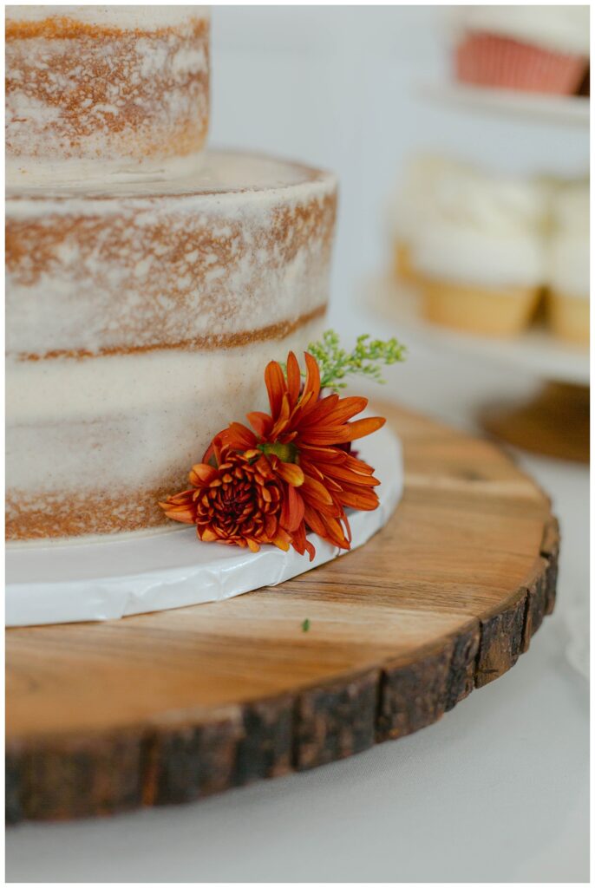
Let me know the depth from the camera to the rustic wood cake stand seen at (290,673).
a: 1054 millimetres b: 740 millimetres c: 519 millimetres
c
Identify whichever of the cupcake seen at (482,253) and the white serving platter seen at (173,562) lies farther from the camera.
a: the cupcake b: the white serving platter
a
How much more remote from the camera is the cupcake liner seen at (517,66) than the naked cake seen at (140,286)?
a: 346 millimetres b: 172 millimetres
a
